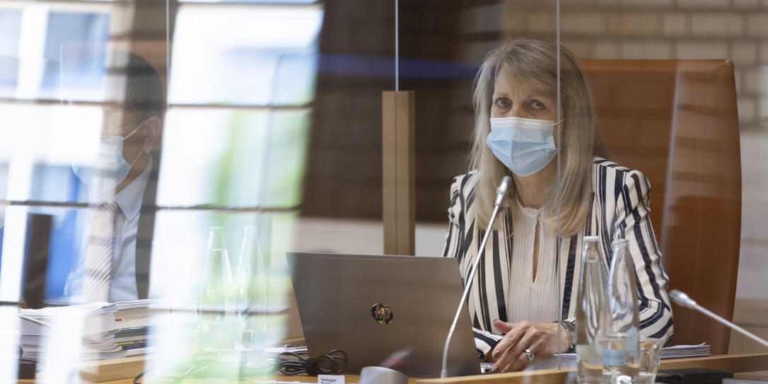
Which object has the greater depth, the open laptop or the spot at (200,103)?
The spot at (200,103)
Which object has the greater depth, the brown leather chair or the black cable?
The brown leather chair
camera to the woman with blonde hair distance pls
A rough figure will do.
2.3 metres
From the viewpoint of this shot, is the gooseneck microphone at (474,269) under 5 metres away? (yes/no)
Yes
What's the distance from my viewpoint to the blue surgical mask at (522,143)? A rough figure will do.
2.2 metres
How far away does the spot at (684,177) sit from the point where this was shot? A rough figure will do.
2.4 metres
